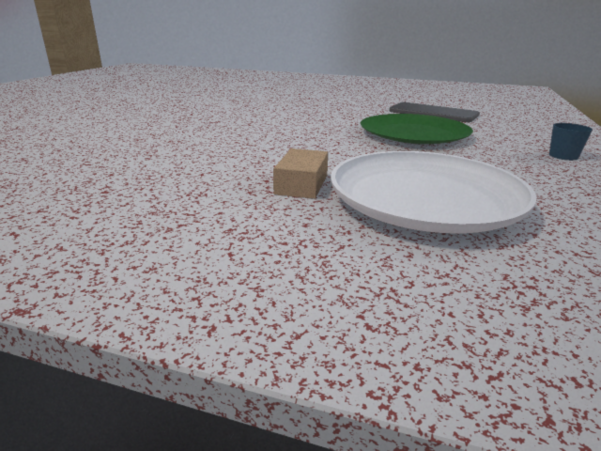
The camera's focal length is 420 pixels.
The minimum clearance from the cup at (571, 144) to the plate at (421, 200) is 16 centimetres.
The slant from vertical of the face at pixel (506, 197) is 64°.
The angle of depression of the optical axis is 27°.
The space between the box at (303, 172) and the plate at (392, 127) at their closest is 16 centimetres.
